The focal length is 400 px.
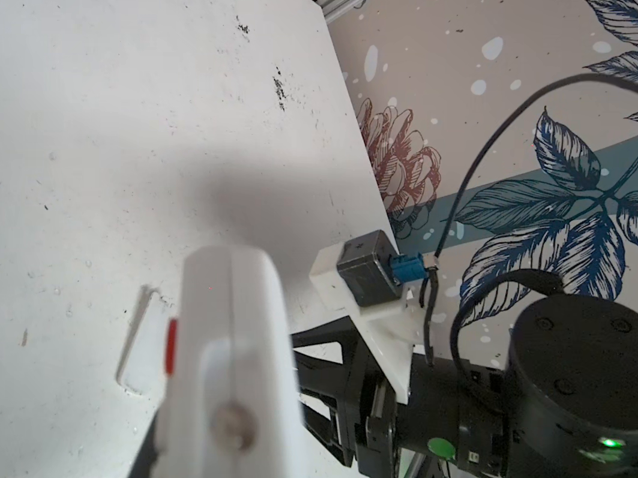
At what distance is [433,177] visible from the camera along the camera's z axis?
0.821m

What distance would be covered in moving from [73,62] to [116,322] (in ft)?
0.595

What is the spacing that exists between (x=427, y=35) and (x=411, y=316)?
0.669 m

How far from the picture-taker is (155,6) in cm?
35.4

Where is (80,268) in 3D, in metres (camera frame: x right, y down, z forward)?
(-0.151, 0.019, 0.233)

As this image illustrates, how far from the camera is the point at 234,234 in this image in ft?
1.263

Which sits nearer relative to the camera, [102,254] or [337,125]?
[102,254]

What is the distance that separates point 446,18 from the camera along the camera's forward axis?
77.4 cm

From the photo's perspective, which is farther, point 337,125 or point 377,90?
point 377,90

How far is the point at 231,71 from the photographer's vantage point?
453 mm

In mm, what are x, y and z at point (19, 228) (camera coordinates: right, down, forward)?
(-173, -4, 202)

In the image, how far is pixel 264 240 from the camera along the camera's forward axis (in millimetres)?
428

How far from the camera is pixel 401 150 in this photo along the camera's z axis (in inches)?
33.07

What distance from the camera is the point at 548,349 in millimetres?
221

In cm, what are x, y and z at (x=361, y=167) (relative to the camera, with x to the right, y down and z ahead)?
(6.8, -12.1, 75.1)

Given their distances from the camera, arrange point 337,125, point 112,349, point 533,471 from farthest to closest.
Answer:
point 337,125
point 533,471
point 112,349

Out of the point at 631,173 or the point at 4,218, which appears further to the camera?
the point at 631,173

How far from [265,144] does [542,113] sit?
48.9 centimetres

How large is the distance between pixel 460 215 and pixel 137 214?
648 millimetres

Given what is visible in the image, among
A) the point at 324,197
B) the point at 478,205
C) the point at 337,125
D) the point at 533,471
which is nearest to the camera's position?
the point at 533,471

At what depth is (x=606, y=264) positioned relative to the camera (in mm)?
735

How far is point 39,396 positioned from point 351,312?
7.13 inches

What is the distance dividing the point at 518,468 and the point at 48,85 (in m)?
0.359
